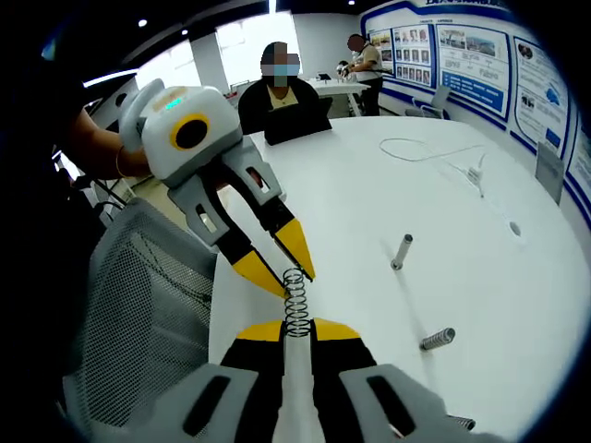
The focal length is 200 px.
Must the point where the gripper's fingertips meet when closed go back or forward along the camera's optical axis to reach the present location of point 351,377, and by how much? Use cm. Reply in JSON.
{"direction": "back", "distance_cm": 7.7}

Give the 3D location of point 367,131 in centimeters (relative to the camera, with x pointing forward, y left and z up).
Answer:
(57.1, -23.0, 32.7)

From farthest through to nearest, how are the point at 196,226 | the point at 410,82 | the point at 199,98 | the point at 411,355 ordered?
the point at 410,82
the point at 411,355
the point at 196,226
the point at 199,98

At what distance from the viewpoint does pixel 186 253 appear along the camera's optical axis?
0.26 m

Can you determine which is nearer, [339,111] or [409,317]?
[409,317]

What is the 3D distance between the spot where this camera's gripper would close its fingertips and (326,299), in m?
0.11

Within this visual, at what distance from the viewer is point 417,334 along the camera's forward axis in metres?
0.17

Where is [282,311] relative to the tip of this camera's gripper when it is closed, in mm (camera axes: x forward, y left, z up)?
(96, 25, -40)

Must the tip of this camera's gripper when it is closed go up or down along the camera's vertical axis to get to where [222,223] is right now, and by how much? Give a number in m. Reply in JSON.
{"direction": "up", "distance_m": 0.065}

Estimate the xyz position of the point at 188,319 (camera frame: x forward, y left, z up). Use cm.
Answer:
(26.0, 18.3, -15.2)

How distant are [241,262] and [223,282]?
5.88 inches

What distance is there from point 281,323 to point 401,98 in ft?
13.21

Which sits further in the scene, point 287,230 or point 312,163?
point 312,163

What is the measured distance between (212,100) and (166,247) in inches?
8.98

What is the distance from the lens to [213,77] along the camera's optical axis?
3217 mm

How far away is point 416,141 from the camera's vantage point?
49.4cm

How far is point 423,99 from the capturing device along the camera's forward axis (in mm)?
2084

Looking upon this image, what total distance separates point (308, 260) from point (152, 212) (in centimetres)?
22.9

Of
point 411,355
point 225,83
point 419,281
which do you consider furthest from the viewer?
point 225,83

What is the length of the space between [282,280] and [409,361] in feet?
0.63

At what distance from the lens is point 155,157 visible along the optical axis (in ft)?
0.31

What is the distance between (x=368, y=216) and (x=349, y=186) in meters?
0.09

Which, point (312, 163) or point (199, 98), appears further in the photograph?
point (312, 163)

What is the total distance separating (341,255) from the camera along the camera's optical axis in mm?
265

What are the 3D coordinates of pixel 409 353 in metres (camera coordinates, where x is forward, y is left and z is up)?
(0.157, -0.123, -0.139)

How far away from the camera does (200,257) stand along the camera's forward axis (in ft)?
0.92

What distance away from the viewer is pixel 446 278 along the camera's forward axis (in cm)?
20.6
